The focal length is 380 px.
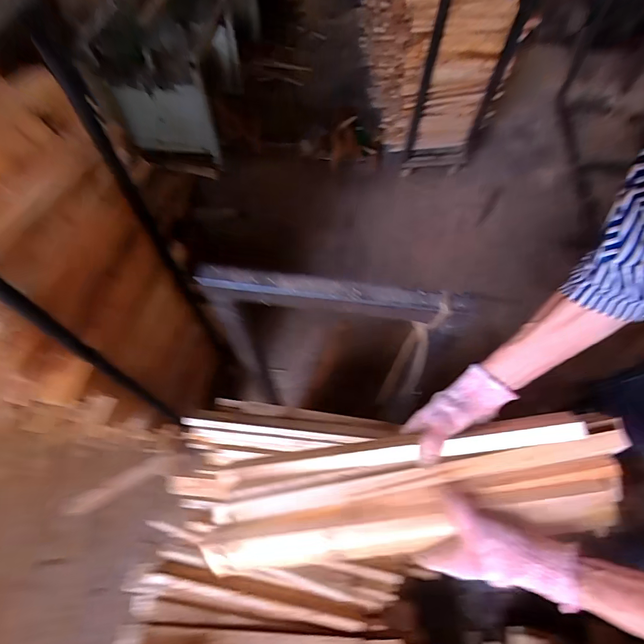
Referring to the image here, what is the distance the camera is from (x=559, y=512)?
0.417m

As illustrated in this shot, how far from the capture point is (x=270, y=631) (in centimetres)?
77.0

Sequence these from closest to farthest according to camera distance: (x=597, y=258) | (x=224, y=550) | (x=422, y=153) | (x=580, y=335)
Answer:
(x=597, y=258), (x=580, y=335), (x=224, y=550), (x=422, y=153)

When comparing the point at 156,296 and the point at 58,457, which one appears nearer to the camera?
the point at 156,296

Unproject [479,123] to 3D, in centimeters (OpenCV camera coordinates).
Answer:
(89.9, -113.3, 215.2)

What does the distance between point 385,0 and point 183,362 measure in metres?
2.214

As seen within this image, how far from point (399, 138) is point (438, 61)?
0.500 meters

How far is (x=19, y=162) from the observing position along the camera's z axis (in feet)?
2.447

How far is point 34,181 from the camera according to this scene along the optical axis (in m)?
0.751

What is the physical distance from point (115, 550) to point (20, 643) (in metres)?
0.444

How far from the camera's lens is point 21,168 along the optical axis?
0.746 m

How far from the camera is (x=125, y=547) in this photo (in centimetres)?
163.5

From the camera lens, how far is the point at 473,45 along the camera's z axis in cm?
181.9

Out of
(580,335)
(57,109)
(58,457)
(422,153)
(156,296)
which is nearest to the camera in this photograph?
(580,335)

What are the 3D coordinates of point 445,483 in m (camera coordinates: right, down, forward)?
(0.146, 0.191, 0.447)

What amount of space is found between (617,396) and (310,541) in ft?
1.651

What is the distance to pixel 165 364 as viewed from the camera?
1310 mm

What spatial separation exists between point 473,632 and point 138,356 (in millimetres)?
1161

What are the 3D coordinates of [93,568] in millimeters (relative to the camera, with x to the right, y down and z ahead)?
(-958, 1034, 1582)

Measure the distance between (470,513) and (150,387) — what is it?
113.4cm

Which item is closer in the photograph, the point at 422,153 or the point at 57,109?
the point at 57,109

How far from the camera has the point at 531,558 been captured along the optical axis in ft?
1.224
